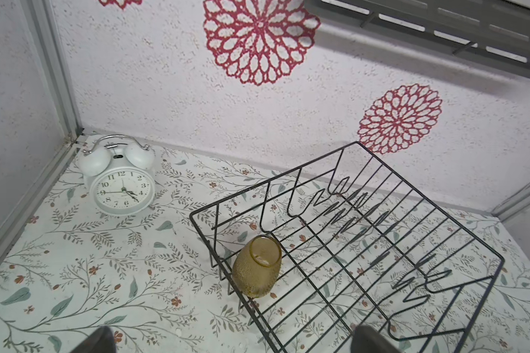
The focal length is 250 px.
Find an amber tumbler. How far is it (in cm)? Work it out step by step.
Location: (256, 265)
Edge pixels: (237, 255), (277, 275)
Apparent size = √((277 - 237)² + (275 - 255)²) = 45 px
Real size ≈ 6.5 cm
Depth = focal length × real size / apparent size = 250 × 6.5 / 45 = 36.1 cm
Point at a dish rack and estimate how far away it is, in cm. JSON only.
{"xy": [384, 265], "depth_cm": 51.1}
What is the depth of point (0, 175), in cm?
43.2
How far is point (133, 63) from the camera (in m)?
0.47
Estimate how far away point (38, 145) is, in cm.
50.2
